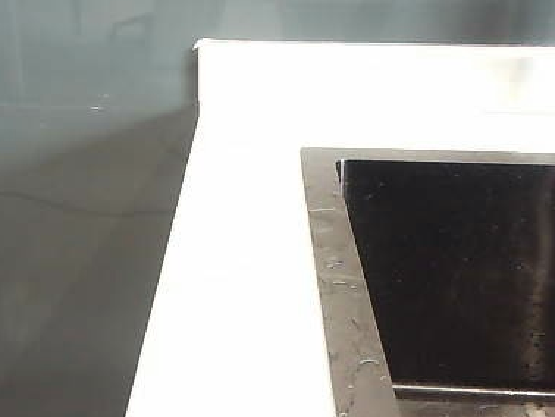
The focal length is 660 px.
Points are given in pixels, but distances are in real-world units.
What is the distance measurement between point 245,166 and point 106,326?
341 millimetres

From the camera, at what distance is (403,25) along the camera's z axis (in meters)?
0.608

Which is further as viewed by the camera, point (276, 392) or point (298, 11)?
point (298, 11)

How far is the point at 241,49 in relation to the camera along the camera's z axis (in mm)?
585

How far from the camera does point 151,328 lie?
29.8 centimetres

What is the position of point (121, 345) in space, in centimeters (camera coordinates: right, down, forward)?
(-17.5, 15.4, 73.9)

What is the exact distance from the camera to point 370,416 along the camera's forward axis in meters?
0.258

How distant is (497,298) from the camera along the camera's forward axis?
54.5 centimetres

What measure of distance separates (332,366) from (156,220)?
422 millimetres

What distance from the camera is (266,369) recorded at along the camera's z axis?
278 millimetres

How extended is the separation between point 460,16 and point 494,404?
0.334m

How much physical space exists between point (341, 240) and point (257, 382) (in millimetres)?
131

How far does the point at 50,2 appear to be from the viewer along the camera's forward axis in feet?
1.897

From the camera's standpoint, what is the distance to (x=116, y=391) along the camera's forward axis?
0.765 meters

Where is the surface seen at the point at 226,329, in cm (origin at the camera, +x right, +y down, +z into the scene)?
(-2.3, 5.5, 30.1)

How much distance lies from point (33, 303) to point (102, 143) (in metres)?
0.206

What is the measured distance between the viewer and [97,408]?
2.542 feet

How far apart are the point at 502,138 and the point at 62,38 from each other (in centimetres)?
39.2

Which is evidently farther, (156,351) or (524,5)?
(524,5)

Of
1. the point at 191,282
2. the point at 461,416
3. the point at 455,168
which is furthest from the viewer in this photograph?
the point at 461,416

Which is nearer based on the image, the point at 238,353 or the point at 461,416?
the point at 238,353

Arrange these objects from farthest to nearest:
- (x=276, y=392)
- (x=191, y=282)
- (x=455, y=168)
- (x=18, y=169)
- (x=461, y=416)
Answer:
1. (x=18, y=169)
2. (x=461, y=416)
3. (x=455, y=168)
4. (x=191, y=282)
5. (x=276, y=392)

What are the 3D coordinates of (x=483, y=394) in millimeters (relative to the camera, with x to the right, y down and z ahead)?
(171, 155, 581)
